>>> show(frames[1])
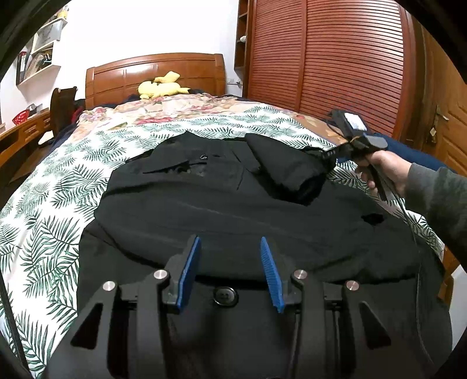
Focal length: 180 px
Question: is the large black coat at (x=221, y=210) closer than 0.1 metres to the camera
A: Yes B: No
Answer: B

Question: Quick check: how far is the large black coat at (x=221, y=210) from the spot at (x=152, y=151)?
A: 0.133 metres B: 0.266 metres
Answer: B

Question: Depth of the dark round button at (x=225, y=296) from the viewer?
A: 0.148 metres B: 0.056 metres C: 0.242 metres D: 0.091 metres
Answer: A

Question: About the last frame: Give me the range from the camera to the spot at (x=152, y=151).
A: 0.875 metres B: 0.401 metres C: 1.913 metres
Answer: B

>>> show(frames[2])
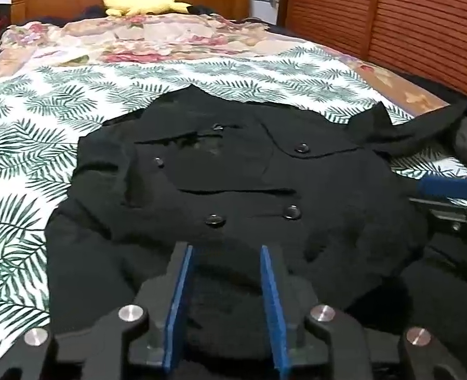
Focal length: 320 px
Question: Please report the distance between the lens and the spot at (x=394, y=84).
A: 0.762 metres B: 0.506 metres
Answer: A

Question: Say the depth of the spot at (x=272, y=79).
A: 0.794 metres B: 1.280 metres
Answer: A

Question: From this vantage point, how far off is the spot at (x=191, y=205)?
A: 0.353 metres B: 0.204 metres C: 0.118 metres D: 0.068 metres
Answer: A

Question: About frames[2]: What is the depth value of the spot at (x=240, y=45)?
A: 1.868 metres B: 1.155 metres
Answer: B

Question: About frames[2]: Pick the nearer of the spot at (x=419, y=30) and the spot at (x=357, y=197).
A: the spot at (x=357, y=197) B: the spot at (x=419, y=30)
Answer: A

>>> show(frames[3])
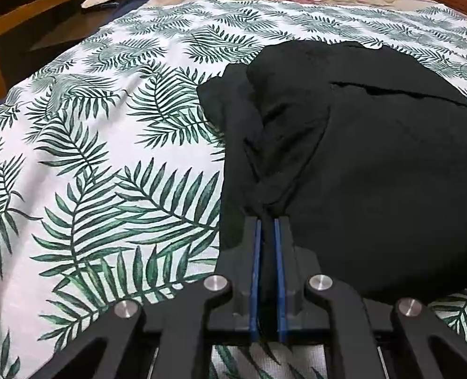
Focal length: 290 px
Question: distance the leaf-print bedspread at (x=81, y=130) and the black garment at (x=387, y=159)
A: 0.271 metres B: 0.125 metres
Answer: A

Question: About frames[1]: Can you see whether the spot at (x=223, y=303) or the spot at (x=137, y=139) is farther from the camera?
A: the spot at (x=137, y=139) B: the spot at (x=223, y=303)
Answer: A

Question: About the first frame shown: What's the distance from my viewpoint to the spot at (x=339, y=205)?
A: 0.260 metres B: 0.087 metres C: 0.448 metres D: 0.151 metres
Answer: A

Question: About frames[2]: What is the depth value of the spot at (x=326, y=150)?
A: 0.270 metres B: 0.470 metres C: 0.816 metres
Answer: B

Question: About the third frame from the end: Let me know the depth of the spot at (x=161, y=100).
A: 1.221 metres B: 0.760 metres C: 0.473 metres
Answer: A

